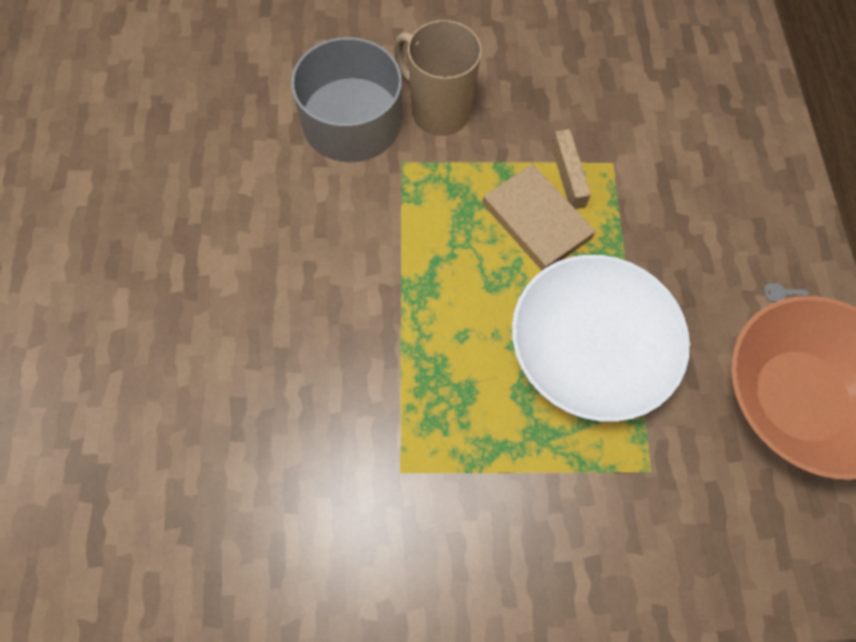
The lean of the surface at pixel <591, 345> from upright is 90 deg.
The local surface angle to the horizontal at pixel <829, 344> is 46 deg.
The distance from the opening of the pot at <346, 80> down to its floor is 6 centimetres.
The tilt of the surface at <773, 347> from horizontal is 46 deg.
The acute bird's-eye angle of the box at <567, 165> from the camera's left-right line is 79 deg.
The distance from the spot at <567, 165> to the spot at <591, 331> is 18 centimetres.
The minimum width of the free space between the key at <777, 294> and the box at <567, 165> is 20 centimetres.
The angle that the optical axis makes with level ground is 68 deg.
